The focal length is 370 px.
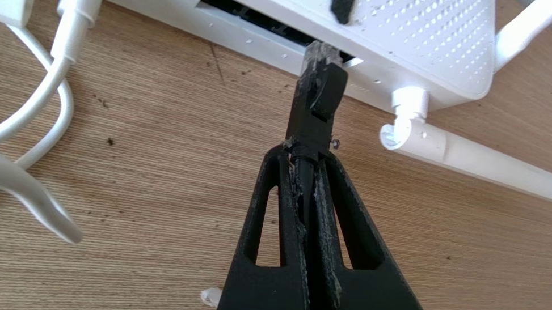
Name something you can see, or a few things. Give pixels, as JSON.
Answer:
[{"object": "black ethernet cable", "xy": [314, 105]}]

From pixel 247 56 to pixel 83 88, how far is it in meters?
0.06

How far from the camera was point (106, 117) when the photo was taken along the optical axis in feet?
0.36

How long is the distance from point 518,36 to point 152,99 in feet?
0.54

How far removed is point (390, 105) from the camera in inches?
6.69

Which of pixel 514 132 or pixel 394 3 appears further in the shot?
pixel 514 132

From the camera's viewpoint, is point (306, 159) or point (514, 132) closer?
point (306, 159)

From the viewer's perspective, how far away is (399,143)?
0.15 meters

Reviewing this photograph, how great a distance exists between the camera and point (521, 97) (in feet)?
0.84

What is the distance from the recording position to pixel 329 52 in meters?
0.12

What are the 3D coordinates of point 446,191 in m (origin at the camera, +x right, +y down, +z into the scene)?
(0.091, 0.020, 0.196)

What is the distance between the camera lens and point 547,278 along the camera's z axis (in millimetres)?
238

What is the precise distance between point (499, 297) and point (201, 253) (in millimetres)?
183

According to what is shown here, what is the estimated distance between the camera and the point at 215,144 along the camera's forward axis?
0.13m

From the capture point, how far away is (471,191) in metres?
0.21

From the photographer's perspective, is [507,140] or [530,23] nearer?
[530,23]

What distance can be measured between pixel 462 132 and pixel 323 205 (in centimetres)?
15.0

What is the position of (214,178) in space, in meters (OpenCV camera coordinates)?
(-0.022, 0.008, 0.127)
